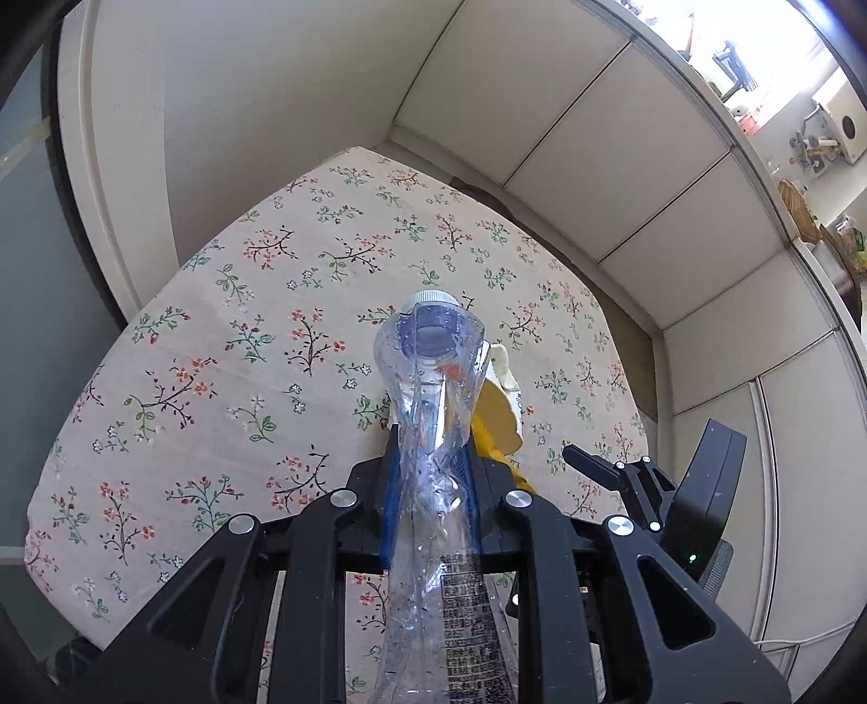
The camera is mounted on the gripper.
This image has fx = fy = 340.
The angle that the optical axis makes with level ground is 53 degrees.
